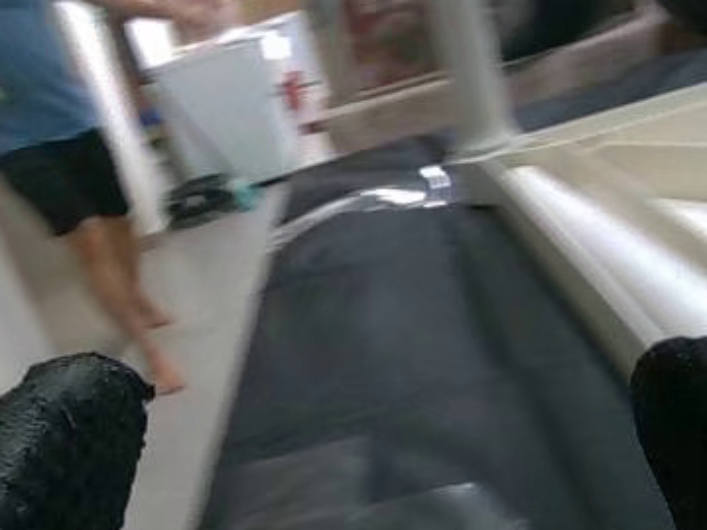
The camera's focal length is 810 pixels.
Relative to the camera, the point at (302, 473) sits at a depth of 32.0 centimeters.
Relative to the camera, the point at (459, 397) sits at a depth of 34.2 centimeters.
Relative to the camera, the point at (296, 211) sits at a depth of 70.2 centimeters.
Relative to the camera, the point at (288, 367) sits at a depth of 41.6 centimeters.
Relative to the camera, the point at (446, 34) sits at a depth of 57.8 centimeters.
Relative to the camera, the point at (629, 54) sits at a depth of 115.8 centimeters.
